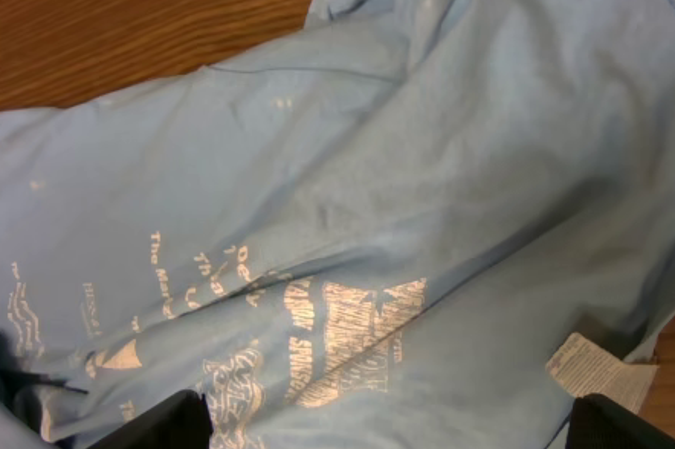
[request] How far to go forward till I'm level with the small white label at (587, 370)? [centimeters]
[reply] 10 cm
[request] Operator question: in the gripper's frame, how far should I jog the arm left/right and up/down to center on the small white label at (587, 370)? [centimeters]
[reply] 8 cm right, then 7 cm down
